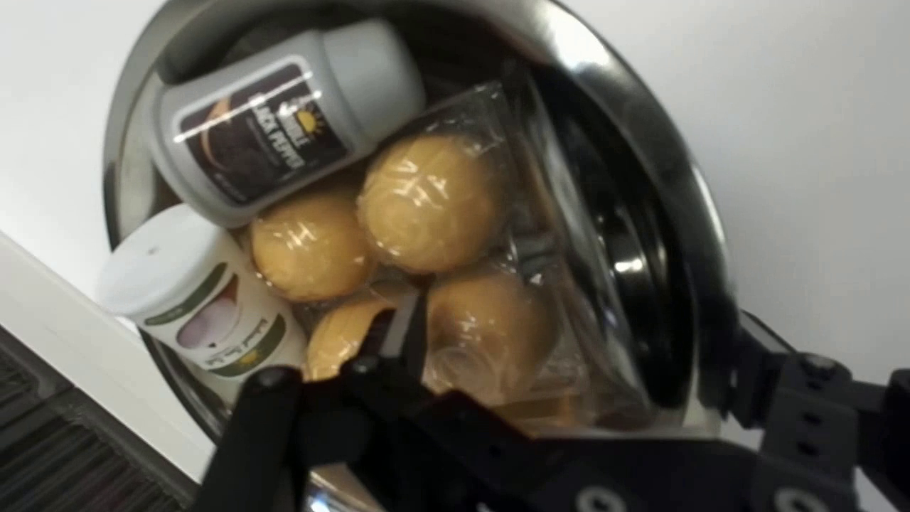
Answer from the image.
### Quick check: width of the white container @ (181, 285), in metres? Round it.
0.04 metres.

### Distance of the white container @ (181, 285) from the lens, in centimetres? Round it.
16 centimetres.

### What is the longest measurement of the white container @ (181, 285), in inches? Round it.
3 inches.

